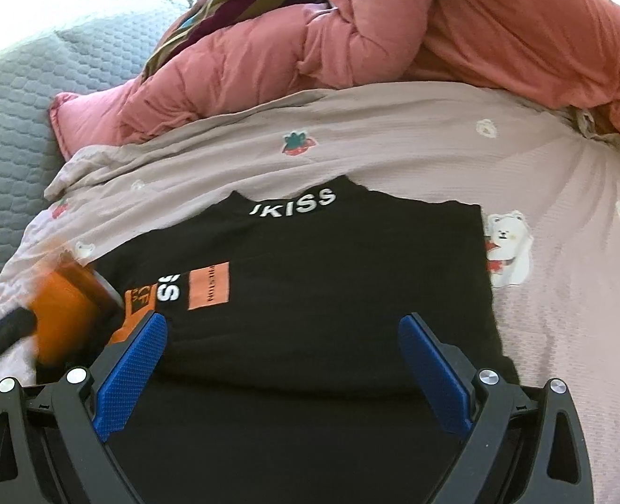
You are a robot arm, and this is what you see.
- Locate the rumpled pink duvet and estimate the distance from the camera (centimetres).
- (x=426, y=20), 32.7 cm
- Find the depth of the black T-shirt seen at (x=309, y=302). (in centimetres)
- 22.2 cm
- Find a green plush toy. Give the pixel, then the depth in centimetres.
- I don't see any green plush toy in this image.
